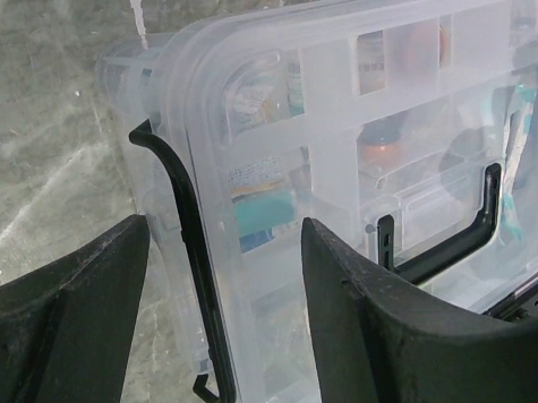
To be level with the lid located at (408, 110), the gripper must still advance 43 mm.
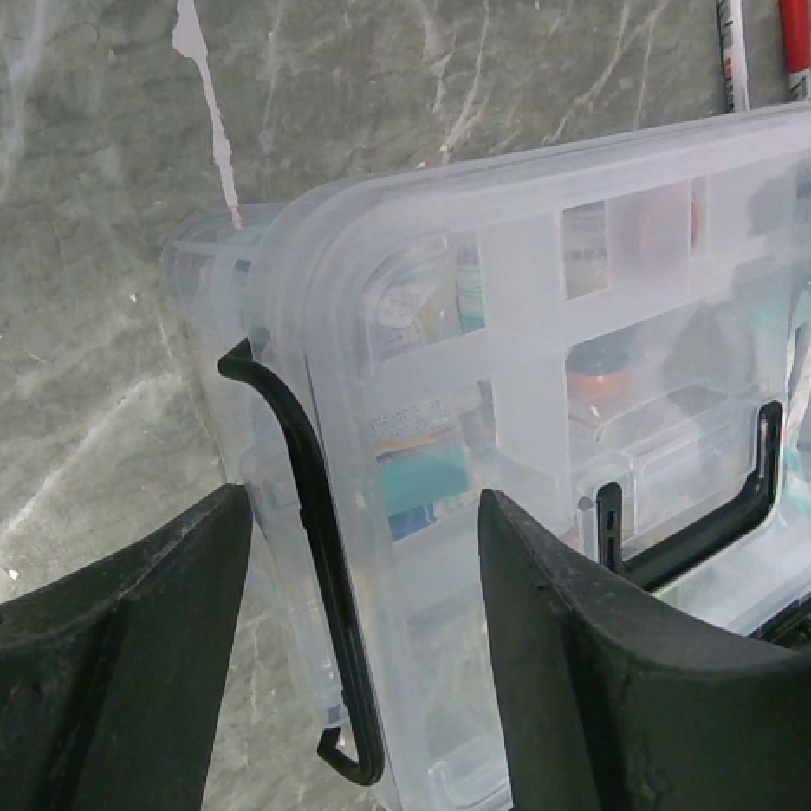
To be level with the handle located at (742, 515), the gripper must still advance 30 mm.
